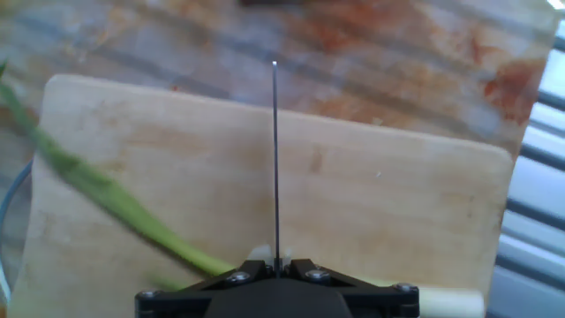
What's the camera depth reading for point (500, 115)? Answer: 0.275 metres
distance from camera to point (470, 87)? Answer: 0.276 metres
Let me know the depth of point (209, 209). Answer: 0.278 metres
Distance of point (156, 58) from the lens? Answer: 0.297 metres
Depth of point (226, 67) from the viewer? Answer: 0.292 metres
